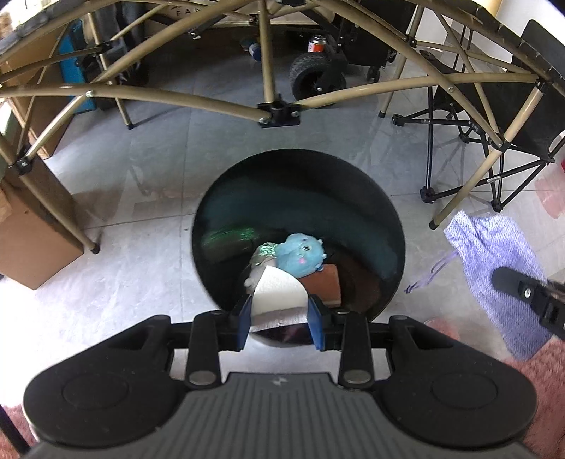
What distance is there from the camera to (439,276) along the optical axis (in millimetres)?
535

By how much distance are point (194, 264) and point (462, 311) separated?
594 millimetres

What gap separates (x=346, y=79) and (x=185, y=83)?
60.8cm

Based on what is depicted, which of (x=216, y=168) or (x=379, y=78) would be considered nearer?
(x=216, y=168)

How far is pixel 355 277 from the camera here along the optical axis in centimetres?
38.6

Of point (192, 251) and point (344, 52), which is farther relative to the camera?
point (344, 52)

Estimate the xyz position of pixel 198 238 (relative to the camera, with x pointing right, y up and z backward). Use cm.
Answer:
(-8.2, -0.3, -25.3)

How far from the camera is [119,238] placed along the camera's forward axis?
524mm

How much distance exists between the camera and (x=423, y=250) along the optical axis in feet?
1.845

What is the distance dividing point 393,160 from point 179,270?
2.052 ft

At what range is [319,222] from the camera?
1.364ft

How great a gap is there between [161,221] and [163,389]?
1.837ft

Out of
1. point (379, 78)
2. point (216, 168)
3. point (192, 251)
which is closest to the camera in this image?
point (192, 251)

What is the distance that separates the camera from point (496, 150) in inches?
13.32

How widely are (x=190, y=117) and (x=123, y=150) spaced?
228 millimetres

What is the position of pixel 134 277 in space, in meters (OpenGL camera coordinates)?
(-0.310, -0.088, -0.488)

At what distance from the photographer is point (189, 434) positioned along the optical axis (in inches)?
1.52

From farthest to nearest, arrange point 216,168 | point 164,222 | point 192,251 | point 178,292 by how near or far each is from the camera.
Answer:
point 216,168 → point 164,222 → point 178,292 → point 192,251

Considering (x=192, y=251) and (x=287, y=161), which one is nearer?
(x=192, y=251)

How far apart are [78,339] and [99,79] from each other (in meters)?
0.510

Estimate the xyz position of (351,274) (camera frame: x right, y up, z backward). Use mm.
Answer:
(109, -60, -401)

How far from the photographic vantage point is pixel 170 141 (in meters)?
0.664

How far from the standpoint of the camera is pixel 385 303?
8.83 inches
